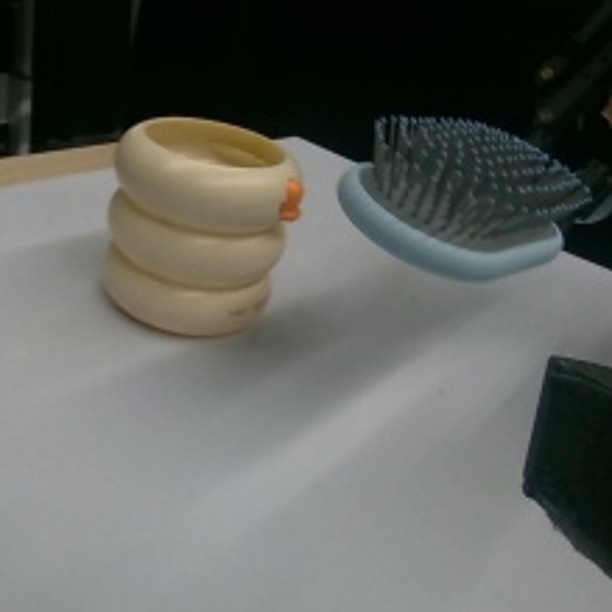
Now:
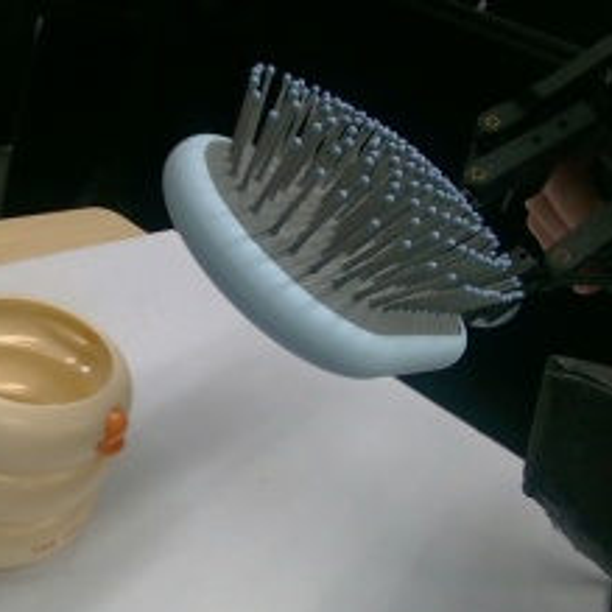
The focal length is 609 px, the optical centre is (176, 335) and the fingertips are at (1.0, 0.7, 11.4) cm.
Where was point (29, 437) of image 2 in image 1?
[225, 197]
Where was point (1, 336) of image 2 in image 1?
[193, 138]
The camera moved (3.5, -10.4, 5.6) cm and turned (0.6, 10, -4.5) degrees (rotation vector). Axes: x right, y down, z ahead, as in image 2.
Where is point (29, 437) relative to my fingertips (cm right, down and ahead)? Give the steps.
In image 1: (225, 197)
Lens distortion: small
Without the rotation = (225, 197) rotated by (-0.6, -10, 4.5) degrees = (129, 204)
Parallax in y = 204 - 437 = -233 px
Pixels from centre = 204 - 335 = -131 px
Depth = (focal length × move down - pixels from centre × move ahead) / parallax = (609 × (-10.4) - (-131) × 5.6) / (-233) = (-6333.6 - (-733.6)) / (-233) = -5600 / (-233) = 24.0 cm
Right of the camera = (x - centre x) × depth / focal length = (29 - 176) × 24.0 / 609 = -5.8 cm
Down from the camera = (y - centre y) × depth / focal length = (437 - 335) × 24.0 / 609 = 4.0 cm
From the fingertips = (right, down, depth) - fingertips = (-5.8, 4.0, 24.0) - (1.0, 0.7, 11.4) = (-6.8, 3.3, 12.6) cm
Between the fingers? no
